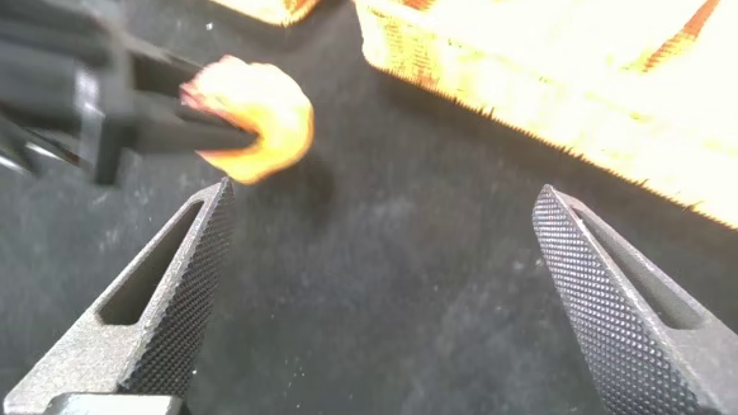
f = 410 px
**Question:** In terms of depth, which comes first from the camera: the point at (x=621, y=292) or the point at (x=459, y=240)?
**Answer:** the point at (x=621, y=292)

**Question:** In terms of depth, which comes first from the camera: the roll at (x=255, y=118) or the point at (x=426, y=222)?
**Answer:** the roll at (x=255, y=118)

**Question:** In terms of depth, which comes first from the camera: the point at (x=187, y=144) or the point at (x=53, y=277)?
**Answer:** the point at (x=187, y=144)

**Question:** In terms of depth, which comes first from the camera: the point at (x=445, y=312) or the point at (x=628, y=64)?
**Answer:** the point at (x=445, y=312)

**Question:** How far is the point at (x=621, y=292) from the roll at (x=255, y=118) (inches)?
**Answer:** 8.2 inches

